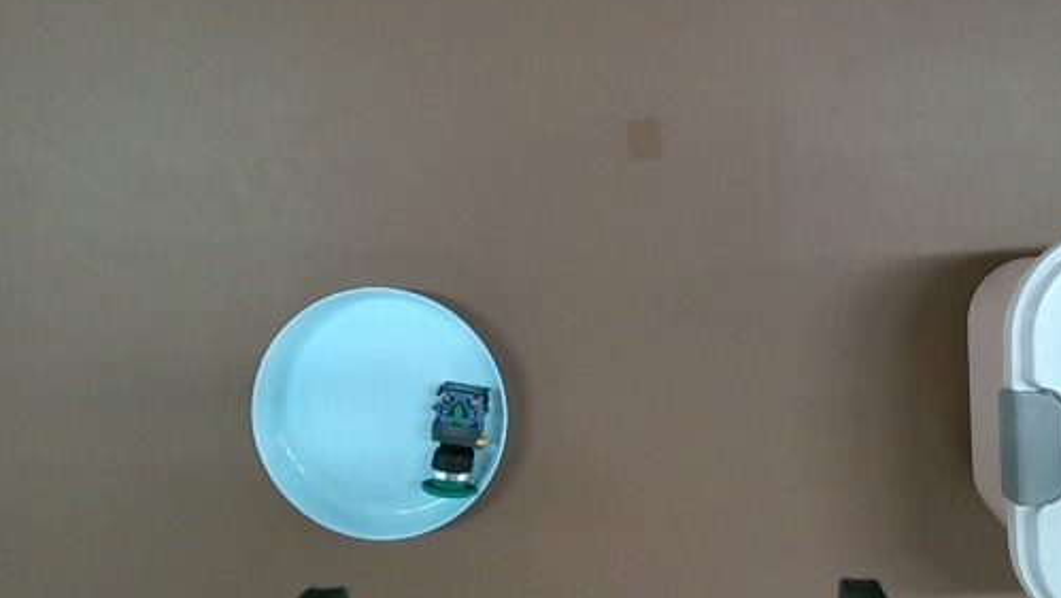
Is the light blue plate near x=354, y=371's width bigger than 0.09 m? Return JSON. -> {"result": true}
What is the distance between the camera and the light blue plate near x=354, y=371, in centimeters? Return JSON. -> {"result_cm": 60.6}
